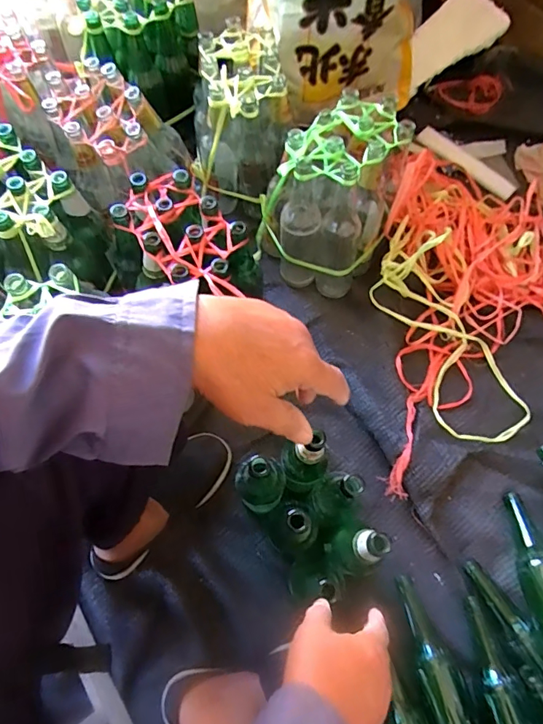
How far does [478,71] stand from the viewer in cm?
115.0

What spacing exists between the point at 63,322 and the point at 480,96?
1.24 m

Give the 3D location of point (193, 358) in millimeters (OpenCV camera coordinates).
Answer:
(-45, -2, 269)

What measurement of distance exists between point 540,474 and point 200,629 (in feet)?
1.96

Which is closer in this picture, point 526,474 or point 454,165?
point 526,474

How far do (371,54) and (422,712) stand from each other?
1112 mm

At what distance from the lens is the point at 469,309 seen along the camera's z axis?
34.03 inches

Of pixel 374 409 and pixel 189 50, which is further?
pixel 189 50

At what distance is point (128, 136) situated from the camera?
71.7 cm

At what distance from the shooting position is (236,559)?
2.396 ft

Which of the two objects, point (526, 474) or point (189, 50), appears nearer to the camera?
point (526, 474)

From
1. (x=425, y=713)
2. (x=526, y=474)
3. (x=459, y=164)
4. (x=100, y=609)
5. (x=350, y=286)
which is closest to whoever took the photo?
(x=425, y=713)

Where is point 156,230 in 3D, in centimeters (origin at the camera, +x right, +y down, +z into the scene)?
(-16.3, -18.6, 65.3)

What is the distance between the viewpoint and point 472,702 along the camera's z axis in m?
0.64

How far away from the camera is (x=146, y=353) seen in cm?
26.8

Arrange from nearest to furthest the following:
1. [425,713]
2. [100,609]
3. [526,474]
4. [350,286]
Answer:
[425,713] < [100,609] < [526,474] < [350,286]

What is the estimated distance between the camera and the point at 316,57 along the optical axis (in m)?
0.88

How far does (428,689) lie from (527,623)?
0.557 ft

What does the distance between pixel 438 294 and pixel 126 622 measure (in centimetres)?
76.9

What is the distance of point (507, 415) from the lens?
2.629 ft

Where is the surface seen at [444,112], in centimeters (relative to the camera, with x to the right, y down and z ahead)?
(41.6, -59.9, 110.6)

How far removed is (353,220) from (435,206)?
0.747 feet

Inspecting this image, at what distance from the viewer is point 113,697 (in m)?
0.63
